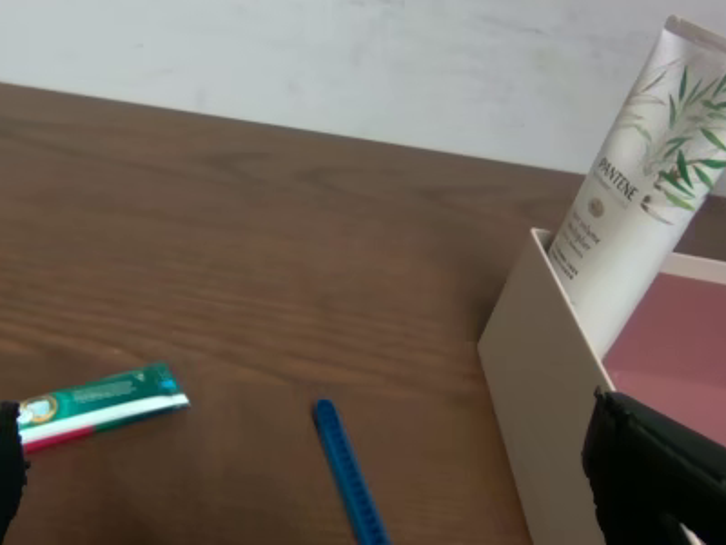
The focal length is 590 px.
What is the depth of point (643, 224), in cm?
25.6
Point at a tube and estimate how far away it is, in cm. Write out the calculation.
Position in the image: (706, 88)
Edges: (600, 151), (694, 212)
Size in the image = sqrt((694 - 600)^2 + (212 - 151)^2) = 112 px
Actual size: about 4.7 cm
Depth = focal length * actual size / size in the image = 590 * 4.7 / 112 = 24.8 cm
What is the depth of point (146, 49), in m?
0.57
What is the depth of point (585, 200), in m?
0.28
